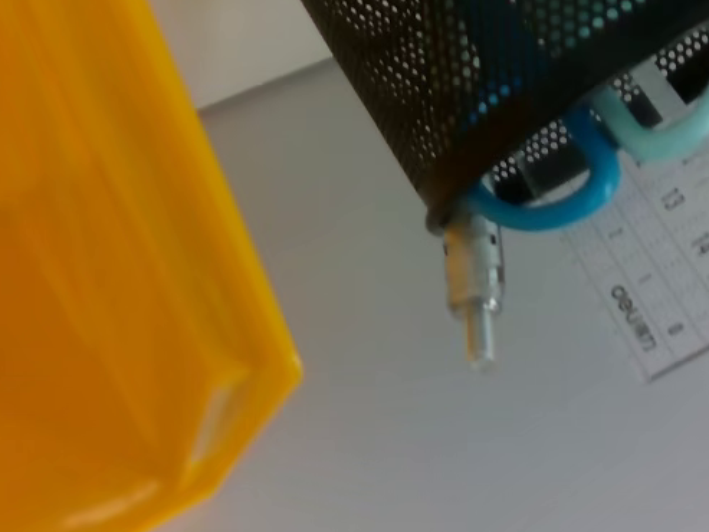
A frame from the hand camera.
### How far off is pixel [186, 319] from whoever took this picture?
About 115 mm.

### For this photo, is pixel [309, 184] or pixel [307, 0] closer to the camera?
Pixel [307, 0].

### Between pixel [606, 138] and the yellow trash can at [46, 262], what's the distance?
About 195 mm.

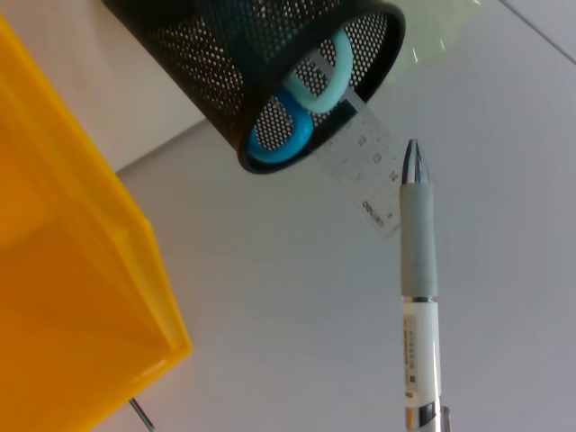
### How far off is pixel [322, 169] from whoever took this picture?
About 364 mm.

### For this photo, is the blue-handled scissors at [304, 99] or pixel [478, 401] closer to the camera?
The blue-handled scissors at [304, 99].

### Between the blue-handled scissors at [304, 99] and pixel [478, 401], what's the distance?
About 217 mm.

